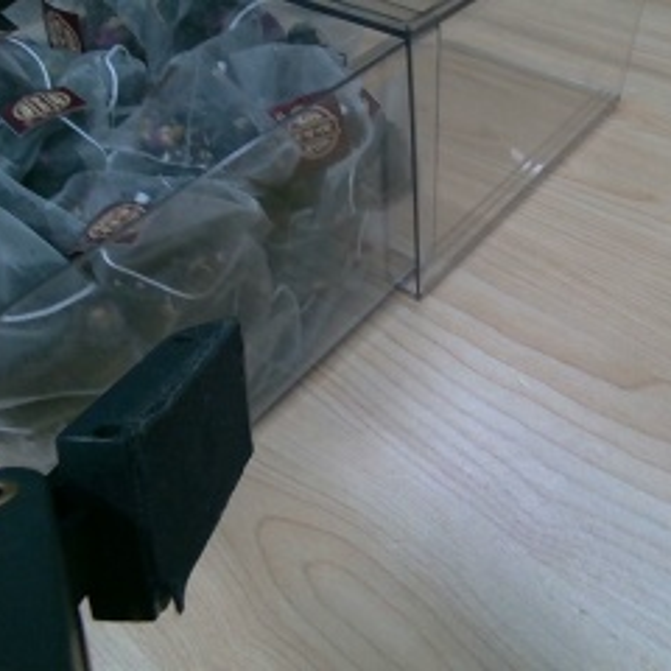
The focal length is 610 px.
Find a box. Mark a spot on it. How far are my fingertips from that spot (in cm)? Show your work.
Where the fingertips would meet: pixel (466, 370), depth: about 11.2 cm
Box: pixel (308, 222), depth: about 18.6 cm
Forward = object depth - fingertip depth = 18.6 - 11.2 = 7.4 cm
Right of the fingertips: about -4.2 cm
Down from the fingertips: about -4.1 cm
Distance = sqrt(forward^2 + right^2 + down^2) = sqrt(7.4^2 + (-4.2)^2 + (-4.1)^2) = 9.4 cm
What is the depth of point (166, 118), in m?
0.164
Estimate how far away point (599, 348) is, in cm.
23.2
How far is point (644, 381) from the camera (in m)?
0.222
